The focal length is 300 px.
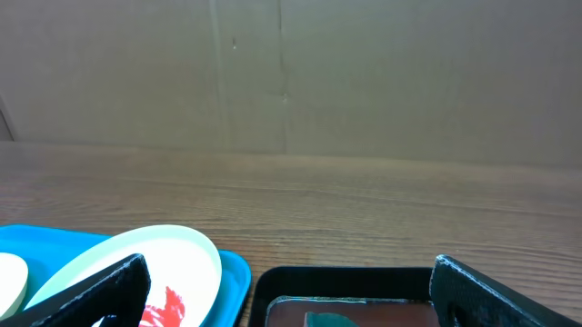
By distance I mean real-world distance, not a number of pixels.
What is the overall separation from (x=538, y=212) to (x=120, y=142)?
878 millimetres

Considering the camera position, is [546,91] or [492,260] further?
[546,91]

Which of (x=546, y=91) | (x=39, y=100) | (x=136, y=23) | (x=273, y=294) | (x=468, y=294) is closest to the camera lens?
(x=468, y=294)

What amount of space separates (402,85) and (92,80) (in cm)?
71.2

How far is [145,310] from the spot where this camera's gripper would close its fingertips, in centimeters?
26.3

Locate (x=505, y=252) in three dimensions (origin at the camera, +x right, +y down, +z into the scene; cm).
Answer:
(26.1, 10.8, 35.2)

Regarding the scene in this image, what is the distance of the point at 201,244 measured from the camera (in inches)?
13.57

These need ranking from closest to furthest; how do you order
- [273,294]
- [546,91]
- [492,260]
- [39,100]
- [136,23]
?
1. [273,294]
2. [492,260]
3. [546,91]
4. [136,23]
5. [39,100]

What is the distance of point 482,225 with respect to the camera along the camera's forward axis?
1.314 feet

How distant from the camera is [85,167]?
64.5cm

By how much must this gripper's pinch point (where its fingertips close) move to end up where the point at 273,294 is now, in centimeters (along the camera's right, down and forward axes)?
(-1.5, 9.8, 20.0)

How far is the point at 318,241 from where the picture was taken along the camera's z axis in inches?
15.36

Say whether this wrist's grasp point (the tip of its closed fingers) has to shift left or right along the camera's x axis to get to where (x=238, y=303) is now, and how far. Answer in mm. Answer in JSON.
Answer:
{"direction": "left", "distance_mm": 49}

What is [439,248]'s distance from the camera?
36.4cm

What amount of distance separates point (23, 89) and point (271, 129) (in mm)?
688

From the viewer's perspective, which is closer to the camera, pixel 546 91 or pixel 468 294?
pixel 468 294

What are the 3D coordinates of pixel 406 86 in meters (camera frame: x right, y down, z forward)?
(0.223, -0.142, 0.553)

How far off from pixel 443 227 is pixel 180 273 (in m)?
0.341

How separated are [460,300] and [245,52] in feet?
1.956

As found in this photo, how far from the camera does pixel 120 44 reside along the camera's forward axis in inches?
25.87

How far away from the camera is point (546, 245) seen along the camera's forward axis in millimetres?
358

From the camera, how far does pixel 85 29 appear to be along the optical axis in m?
0.662

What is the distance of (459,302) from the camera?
0.080 meters

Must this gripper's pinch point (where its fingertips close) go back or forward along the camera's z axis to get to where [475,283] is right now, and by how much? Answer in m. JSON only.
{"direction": "back", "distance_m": 0.021}

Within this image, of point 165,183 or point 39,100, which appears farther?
point 39,100

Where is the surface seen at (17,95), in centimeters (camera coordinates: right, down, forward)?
(-72.9, -17.9, 78.8)
